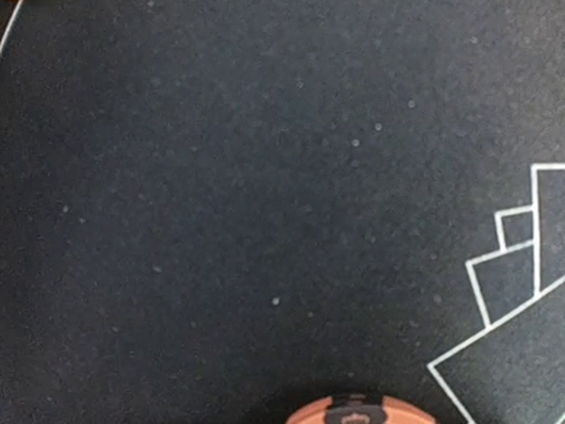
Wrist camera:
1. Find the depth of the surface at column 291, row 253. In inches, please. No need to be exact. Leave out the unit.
4
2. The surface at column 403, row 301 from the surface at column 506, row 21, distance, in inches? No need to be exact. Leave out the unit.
2
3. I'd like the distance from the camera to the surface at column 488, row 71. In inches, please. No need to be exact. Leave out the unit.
3
